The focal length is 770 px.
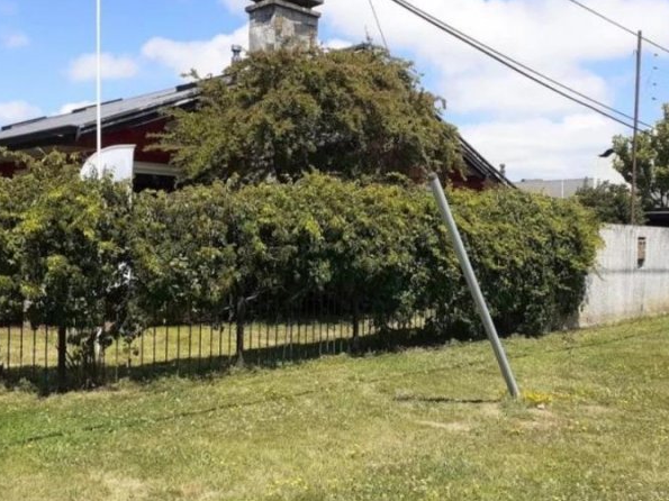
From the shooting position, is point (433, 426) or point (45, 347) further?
point (45, 347)

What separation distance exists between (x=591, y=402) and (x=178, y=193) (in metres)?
4.87

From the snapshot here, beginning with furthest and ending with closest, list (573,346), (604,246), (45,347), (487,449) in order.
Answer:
(604,246) > (573,346) > (45,347) > (487,449)

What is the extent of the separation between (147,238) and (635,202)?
24.8 metres

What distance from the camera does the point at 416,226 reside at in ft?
34.1

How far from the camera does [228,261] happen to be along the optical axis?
8.49 meters

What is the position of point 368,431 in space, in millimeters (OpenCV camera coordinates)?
(277, 1481, 6353)

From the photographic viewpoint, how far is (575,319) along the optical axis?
1390cm

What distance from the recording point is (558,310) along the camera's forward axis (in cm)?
1328

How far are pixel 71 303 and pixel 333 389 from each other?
2.74 meters

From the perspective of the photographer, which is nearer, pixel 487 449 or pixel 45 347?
pixel 487 449

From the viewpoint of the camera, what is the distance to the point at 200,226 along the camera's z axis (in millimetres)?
8309

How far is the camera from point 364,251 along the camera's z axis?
9748 millimetres

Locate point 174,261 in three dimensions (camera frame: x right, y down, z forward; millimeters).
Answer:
(-1648, 108, 8033)

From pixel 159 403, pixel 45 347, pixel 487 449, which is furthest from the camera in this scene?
pixel 45 347

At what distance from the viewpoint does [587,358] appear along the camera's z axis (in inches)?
412

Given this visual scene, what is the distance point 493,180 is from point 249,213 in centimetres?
1513

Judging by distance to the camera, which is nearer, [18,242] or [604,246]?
[18,242]

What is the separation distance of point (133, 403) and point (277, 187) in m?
3.26

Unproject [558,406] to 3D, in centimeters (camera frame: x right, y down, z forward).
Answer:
(218, 151, 751)

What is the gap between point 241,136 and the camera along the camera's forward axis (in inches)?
534

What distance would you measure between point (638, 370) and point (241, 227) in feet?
17.4

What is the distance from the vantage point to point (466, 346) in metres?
11.1
